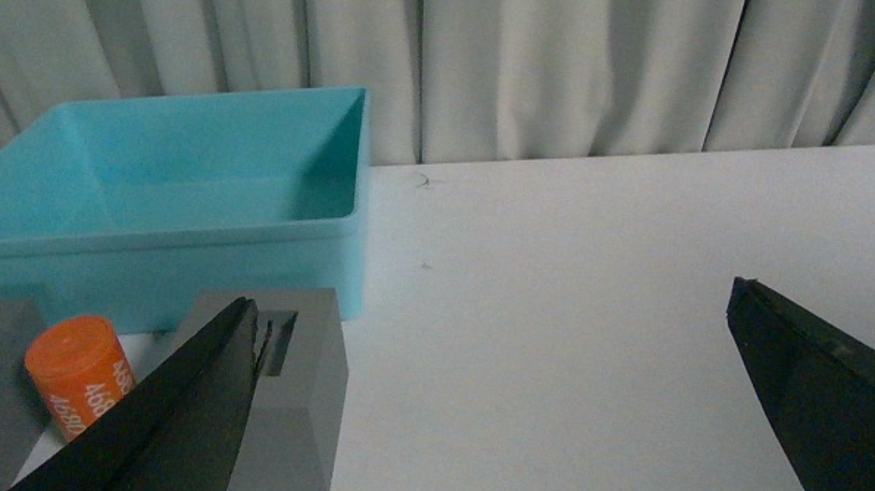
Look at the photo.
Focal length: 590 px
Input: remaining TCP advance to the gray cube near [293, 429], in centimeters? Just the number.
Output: 12.0
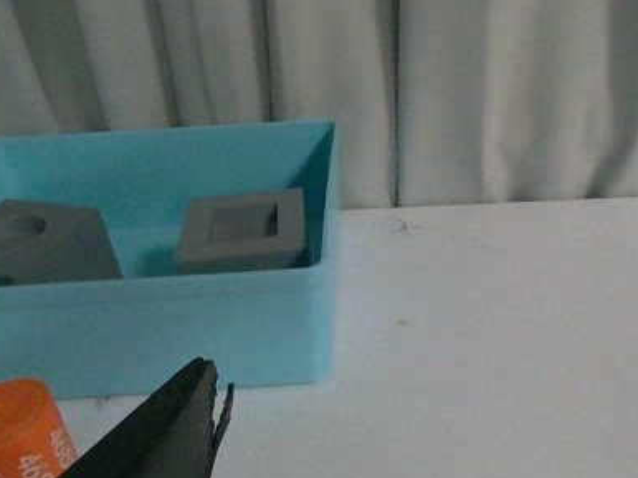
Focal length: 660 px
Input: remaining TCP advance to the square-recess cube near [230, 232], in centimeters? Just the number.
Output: 33.6
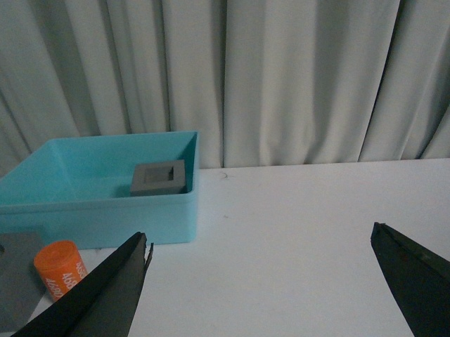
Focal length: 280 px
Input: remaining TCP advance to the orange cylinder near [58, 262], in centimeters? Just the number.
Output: 15.2
